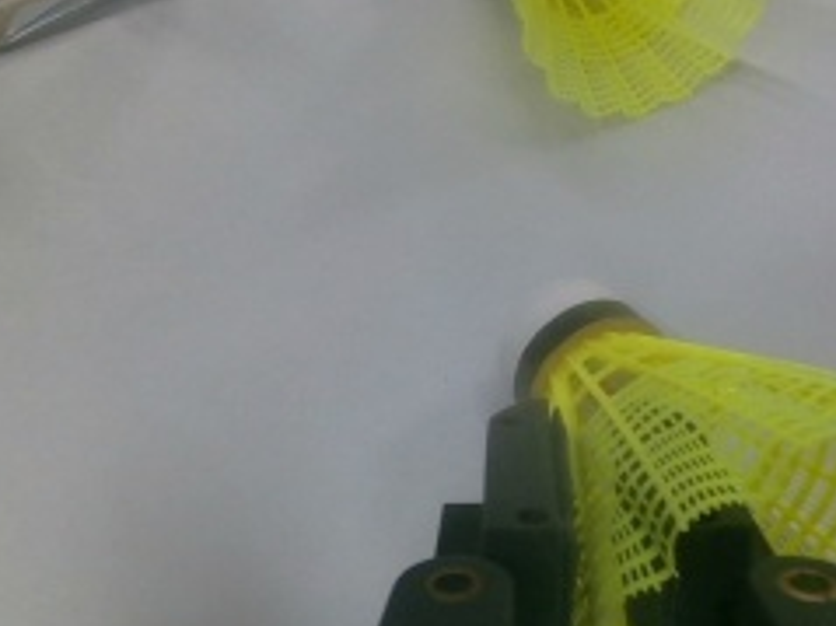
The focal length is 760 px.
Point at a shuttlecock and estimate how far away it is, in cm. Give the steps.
Location: (627, 50)
Edge pixels: (529, 55), (732, 55)
Apparent span = 732 − 529 = 203 px
True span ≈ 5.2 cm
Distance = focal length × true span / apparent span = 760 × 5.2 / 203 = 19.5 cm
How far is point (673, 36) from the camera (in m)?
0.20
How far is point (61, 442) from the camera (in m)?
0.16
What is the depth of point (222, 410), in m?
0.16
